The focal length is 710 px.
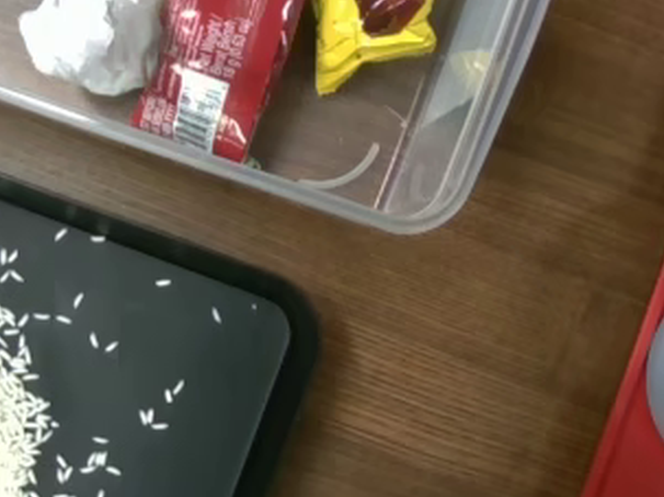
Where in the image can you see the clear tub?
(467, 154)

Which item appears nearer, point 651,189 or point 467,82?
point 467,82

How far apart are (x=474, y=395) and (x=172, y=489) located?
13.5cm

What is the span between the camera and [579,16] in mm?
323

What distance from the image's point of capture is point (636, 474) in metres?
0.31

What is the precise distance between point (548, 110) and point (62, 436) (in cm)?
25.0

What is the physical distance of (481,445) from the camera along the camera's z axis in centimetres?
30.7

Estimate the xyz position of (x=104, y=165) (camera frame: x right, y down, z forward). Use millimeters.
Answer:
(-94, -34, 299)

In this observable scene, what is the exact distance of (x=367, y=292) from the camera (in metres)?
0.31

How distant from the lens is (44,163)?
29.7 centimetres

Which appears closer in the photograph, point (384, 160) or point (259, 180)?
point (259, 180)

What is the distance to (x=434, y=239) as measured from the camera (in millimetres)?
311

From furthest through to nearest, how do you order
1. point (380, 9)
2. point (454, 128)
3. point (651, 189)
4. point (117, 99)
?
point (651, 189) > point (117, 99) > point (380, 9) > point (454, 128)

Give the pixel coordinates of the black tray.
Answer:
(270, 351)

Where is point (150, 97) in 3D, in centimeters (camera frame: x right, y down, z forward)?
(-7.0, -5.7, 27.9)

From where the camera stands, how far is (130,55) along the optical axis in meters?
0.27

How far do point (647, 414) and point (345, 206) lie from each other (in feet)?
0.64

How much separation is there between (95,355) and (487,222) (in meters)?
0.18

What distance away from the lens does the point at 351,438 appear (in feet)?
0.99
